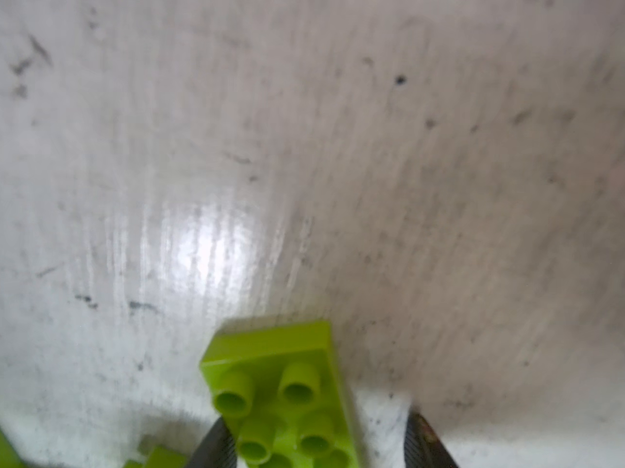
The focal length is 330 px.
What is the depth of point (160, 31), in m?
0.060
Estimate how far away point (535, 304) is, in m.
0.083
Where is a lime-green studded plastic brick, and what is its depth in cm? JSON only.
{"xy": [271, 371], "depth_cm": 7.8}
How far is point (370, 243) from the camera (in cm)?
7.7
